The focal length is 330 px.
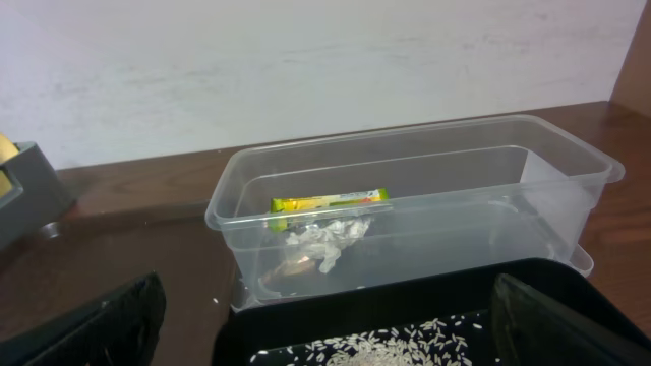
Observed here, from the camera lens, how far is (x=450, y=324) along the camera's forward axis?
10.20 inches

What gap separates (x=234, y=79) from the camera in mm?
559

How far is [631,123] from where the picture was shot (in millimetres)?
519

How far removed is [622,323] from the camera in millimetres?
200

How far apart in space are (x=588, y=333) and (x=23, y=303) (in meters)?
0.457

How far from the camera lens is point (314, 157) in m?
0.358

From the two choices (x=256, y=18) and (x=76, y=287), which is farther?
(x=256, y=18)

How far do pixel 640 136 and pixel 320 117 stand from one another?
1.600 feet

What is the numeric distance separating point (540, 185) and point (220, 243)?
0.317m

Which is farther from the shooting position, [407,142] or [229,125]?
[229,125]

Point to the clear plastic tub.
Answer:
(437, 244)

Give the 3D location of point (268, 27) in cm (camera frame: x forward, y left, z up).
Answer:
(52.2, 8.6, 24.4)

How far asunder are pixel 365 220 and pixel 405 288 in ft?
0.203

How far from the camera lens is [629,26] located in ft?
1.794

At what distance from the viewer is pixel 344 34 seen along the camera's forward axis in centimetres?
53.0

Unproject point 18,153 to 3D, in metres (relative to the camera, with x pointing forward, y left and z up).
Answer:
(0.443, 0.411, 0.039)

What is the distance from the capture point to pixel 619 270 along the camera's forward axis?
0.287 meters
